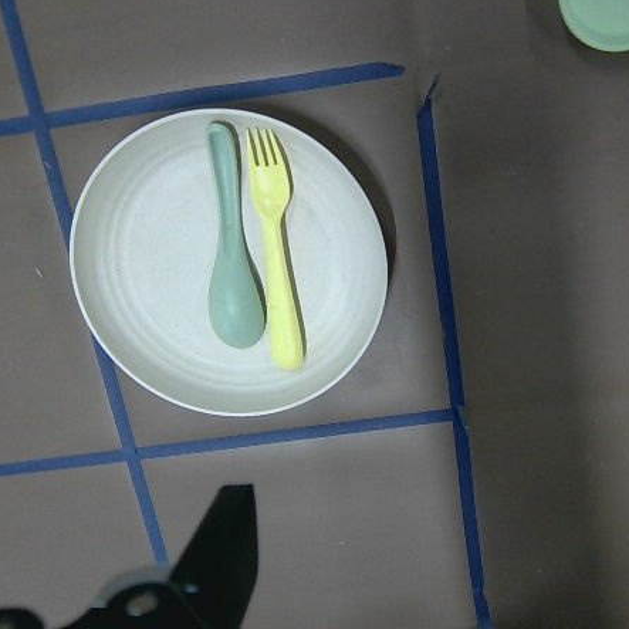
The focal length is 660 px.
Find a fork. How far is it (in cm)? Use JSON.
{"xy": [269, 175], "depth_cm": 41.1}
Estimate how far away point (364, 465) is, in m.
0.48
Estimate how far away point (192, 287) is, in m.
0.45
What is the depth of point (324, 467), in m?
0.49
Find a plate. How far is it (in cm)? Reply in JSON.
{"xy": [144, 239], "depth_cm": 43.7}
